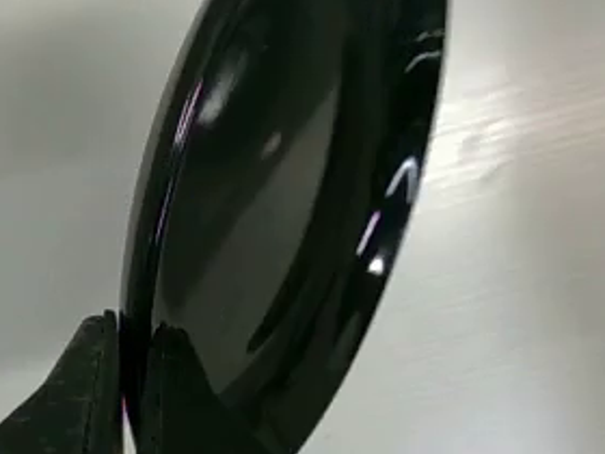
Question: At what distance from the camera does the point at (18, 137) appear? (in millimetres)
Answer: 350 millimetres.

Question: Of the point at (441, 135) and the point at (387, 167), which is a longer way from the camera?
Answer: The point at (441, 135).

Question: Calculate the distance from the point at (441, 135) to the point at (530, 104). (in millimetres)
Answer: 42 millimetres.

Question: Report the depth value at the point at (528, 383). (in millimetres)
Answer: 401 millimetres.

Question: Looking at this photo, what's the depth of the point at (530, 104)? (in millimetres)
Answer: 389 millimetres.

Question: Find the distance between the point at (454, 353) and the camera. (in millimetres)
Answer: 394 millimetres.

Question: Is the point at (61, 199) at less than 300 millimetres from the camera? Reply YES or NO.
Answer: NO.

